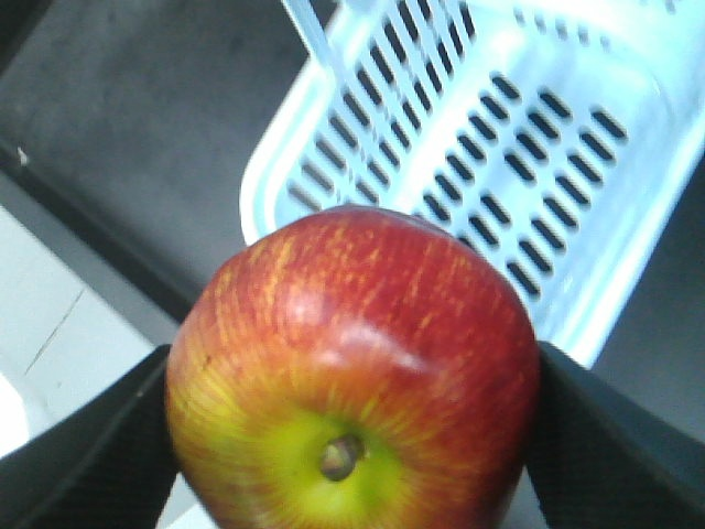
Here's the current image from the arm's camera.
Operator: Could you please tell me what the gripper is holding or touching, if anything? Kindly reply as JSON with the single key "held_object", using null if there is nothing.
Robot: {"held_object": "apple"}
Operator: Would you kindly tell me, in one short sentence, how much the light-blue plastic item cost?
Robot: I'm sorry, but I can't tell its price from the photo.
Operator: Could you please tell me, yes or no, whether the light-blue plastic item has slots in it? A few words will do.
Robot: Yes, it has slots.
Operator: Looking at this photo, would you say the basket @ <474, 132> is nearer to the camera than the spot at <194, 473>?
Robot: No
